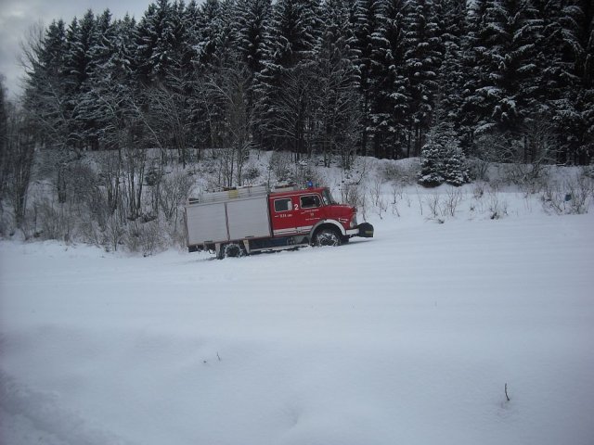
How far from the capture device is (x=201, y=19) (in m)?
35.3

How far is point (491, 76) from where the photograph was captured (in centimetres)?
2617

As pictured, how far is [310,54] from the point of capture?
29875 mm

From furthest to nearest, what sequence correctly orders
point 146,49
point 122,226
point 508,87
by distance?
1. point 146,49
2. point 508,87
3. point 122,226

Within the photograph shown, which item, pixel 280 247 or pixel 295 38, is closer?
pixel 280 247

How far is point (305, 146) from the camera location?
33281 mm

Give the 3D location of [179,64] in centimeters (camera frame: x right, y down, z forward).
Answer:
(-1102, -1485, 3164)

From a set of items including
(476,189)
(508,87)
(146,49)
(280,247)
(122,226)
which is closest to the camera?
(280,247)

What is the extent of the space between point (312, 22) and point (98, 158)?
2255cm

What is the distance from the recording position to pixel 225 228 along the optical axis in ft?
47.2

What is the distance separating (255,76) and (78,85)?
19.2 meters

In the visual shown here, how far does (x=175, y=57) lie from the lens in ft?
108

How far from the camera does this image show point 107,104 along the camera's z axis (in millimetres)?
26719

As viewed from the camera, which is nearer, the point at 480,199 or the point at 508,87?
the point at 480,199

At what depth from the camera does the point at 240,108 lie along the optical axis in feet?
84.6

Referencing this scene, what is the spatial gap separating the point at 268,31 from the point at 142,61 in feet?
45.3

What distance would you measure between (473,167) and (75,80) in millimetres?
38763

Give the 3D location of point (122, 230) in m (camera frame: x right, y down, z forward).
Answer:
(-10.16, 0.46, 19.58)

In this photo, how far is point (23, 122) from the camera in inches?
984

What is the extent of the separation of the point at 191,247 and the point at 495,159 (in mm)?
23049

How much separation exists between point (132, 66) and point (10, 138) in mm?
15667

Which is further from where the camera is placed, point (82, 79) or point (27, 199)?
point (82, 79)

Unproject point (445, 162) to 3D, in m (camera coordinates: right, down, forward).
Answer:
(11.05, -4.47, 25.17)
